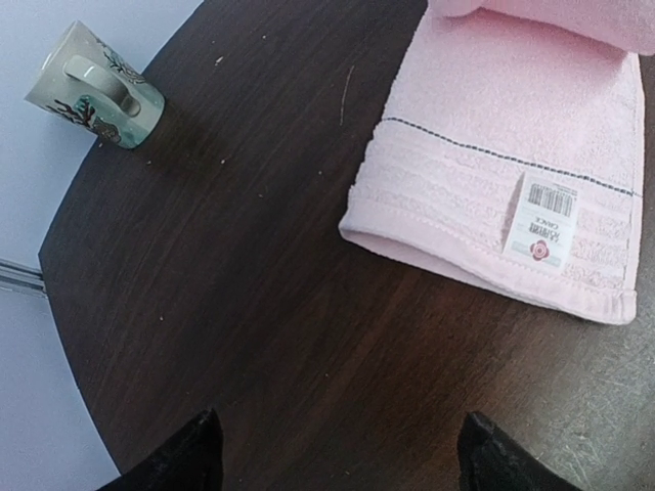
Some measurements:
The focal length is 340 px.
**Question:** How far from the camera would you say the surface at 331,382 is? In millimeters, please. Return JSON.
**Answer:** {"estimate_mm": 175}

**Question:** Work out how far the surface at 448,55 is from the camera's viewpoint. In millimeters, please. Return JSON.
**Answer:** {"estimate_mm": 194}

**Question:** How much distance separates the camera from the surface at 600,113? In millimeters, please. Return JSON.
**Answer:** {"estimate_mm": 148}

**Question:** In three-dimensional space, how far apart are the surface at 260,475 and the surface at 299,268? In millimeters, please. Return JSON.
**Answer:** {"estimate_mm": 129}

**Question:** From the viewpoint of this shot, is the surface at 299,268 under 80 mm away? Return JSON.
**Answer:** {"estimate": false}

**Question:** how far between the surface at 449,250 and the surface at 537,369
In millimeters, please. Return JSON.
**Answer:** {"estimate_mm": 72}

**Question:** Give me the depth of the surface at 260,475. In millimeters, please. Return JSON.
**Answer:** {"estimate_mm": 175}

